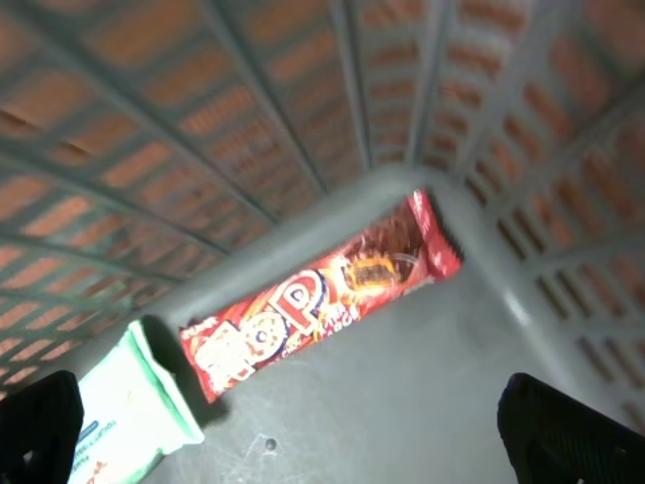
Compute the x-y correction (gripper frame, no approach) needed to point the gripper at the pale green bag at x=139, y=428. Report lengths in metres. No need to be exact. 0.09 m to the left; 0.14 m down.
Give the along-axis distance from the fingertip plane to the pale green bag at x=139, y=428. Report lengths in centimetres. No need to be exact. Around 11 cm.
